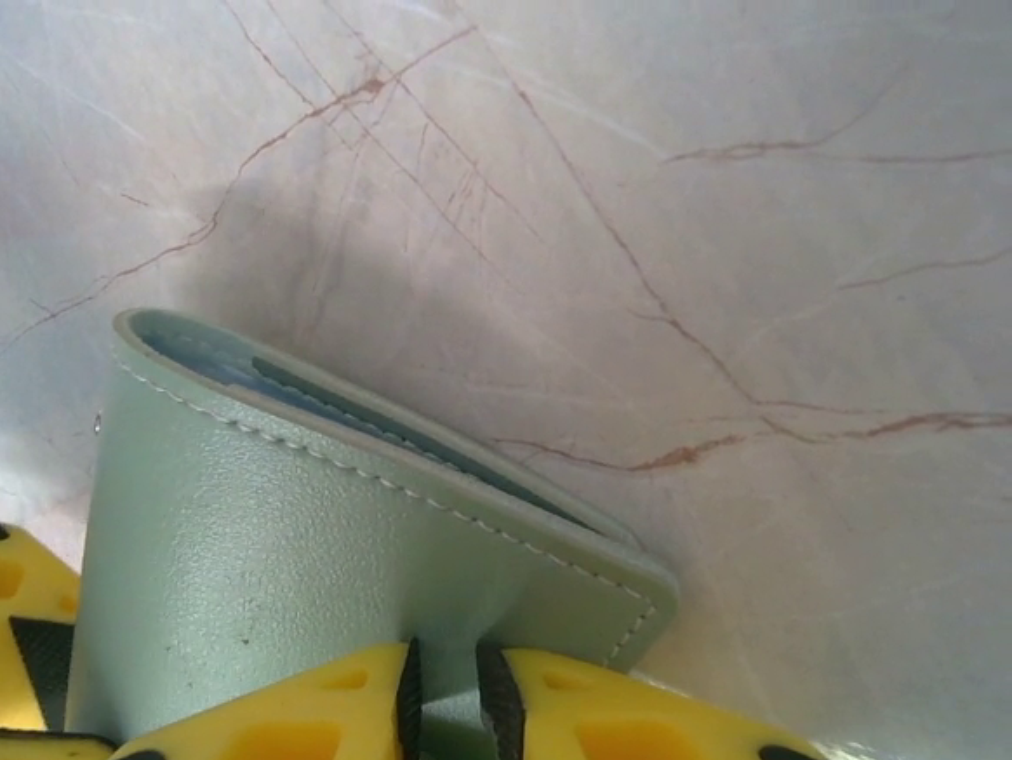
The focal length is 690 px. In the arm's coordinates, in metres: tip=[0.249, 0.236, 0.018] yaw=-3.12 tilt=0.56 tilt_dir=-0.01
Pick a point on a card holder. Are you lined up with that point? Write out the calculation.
Card holder: pixel (299, 555)
Where the gripper would land: (458, 677)
Gap right in the image ≈ -0.017 m
Gap up in the image ≈ 0.019 m
Image right, in the arm's axes = (cos(yaw), sin(yaw)) = (cos(-3.12), sin(-3.12)) = (-1.000, -0.022)
Image up, in the arm's axes = (-sin(yaw), cos(yaw)) = (0.022, -1.000)
Move = gap right · image right + gap up · image up = -0.017 · (-1.000, -0.022) + 0.019 · (0.022, -1.000) = (0.017, -0.019) m
New position = tip + move = (0.249, 0.236) + (0.017, -0.019) = (0.266, 0.217) m
Distance to move = √(0.017² + (-0.019)²) = 0.025 m
Lined up (within 0.02 m)? 0.025 ≥ 0.02, so no
